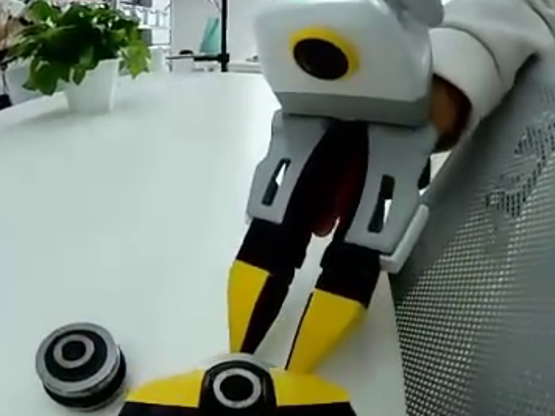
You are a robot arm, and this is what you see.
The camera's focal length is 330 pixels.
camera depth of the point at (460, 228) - 20 cm.
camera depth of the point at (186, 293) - 19 cm.
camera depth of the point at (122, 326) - 16 cm.
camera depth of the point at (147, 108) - 70 cm.
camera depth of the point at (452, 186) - 22 cm.
